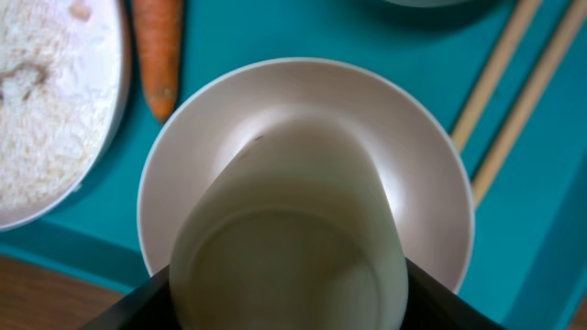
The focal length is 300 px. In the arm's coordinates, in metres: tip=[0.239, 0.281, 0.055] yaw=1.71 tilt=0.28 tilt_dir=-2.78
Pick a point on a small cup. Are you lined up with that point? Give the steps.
Small cup: pixel (289, 247)
Spot straight below the gripper: (298, 212)
Gap right in the picture ≈ 0.002 m
Gap up in the picture ≈ 0.023 m, ignoring height (the point only appears below the landing spot because of the viewpoint)
Picture right, in the arm's axes = (cos(yaw), sin(yaw)) = (cos(1.71), sin(1.71)) = (-0.139, 0.990)
Picture up, in the arm's axes = (-sin(yaw), cos(yaw)) = (-0.990, -0.139)
Move = gap right × picture right + gap up × picture up = 0.002 × (-0.139, 0.990) + 0.023 × (-0.990, -0.139) = (-0.023, -0.001) m
Goal = tip + move = (0.239, 0.281) + (-0.023, -0.001) = (0.216, 0.280) m
Length of the move = √((-0.023)² + (-0.001)²) = 0.023 m
Lined up (within 0.02 m)? 0.023 ≥ 0.02, so no
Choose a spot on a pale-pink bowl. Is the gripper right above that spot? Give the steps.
Pale-pink bowl: pixel (303, 82)
Spot straight below the gripper: (298, 212)
Gap right in the picture ≈ 0.003 m
Gap up in the picture ≈ 0.061 m
Picture right, in the arm's axes = (cos(yaw), sin(yaw)) = (cos(1.71), sin(1.71)) = (-0.139, 0.990)
Picture up, in the arm's axes = (-sin(yaw), cos(yaw)) = (-0.990, -0.139)
Move = gap right × picture right + gap up × picture up = 0.003 × (-0.139, 0.990) + 0.061 × (-0.990, -0.139) = (-0.061, -0.006) m
Goal = tip + move = (0.239, 0.281) + (-0.061, -0.006) = (0.178, 0.275) m
Length of the move = √((-0.061)² + (-0.006)²) = 0.061 m
Lined up (within 0.02 m)? 0.061 ≥ 0.02, so no
